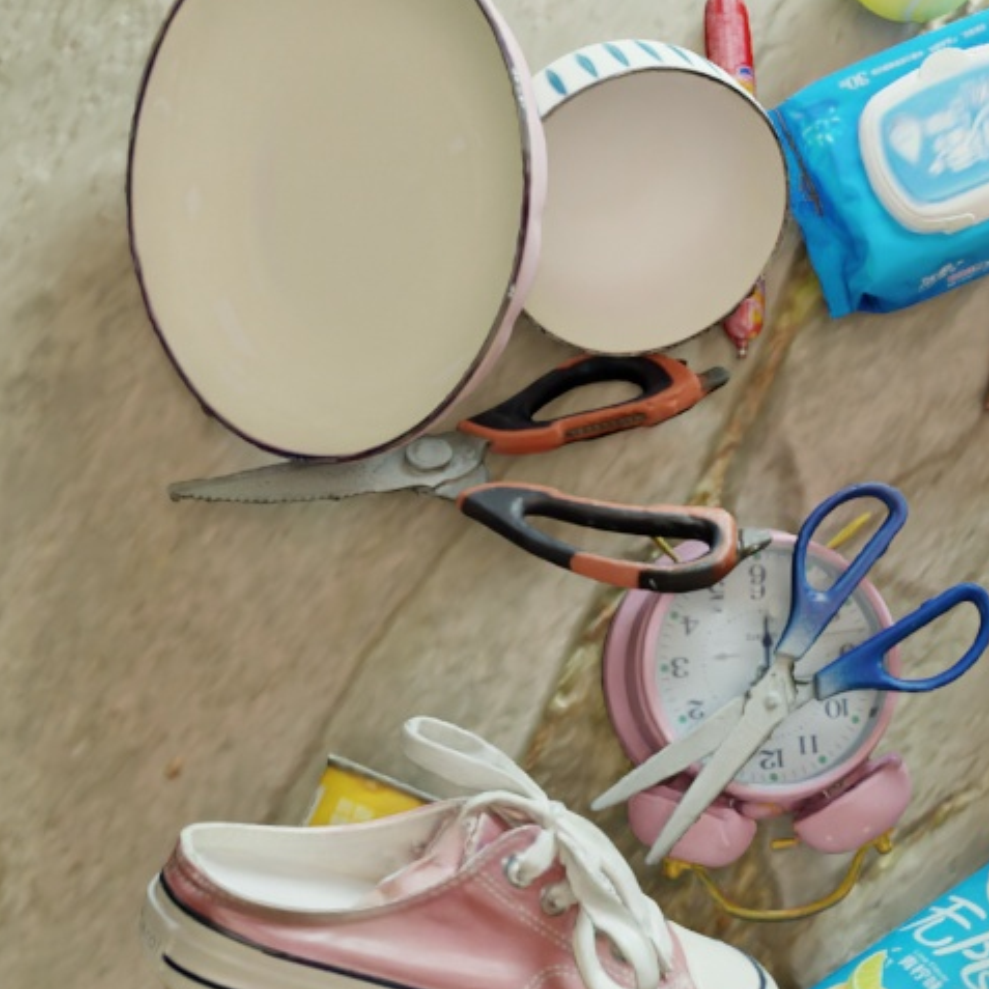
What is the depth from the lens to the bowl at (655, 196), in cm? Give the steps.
Edges: (649, 41), (649, 352)
Physical size across the view ~ 11.8 cm
Apparent size = 352 - 41 = 311 px
Focal length ~ 1900 px
Depth = focal length * physical size / apparent size = 1900 * 11.8 / 311 = 72.1 cm
